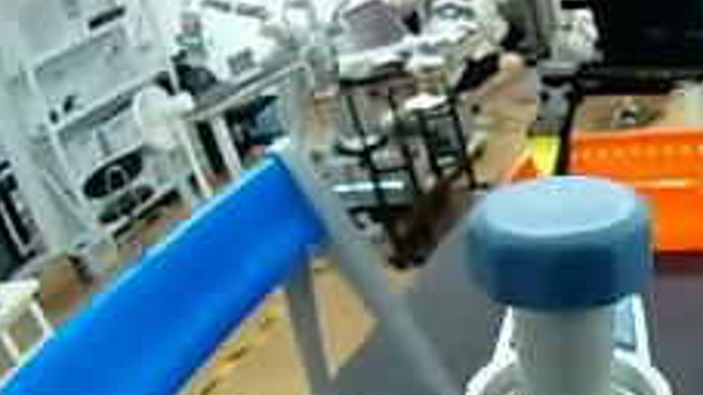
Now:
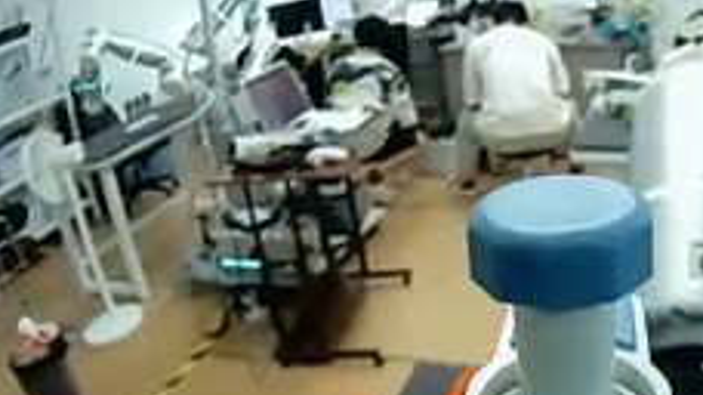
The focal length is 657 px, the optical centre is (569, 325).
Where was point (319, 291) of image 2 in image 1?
[430, 204]
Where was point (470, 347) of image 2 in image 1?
hidden
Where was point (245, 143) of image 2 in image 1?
[347, 61]
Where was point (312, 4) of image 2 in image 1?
out of view
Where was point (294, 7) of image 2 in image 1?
out of view
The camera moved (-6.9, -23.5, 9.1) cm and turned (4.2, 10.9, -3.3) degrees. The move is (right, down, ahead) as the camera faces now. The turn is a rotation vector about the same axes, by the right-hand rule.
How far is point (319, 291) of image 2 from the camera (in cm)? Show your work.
In image 1: (430, 204)
Lens distortion: too large to triangulate
Depth ~ 252.5 cm
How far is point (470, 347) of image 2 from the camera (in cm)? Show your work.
In image 1: hidden, so can't triangulate
Depth ~ 231.1 cm
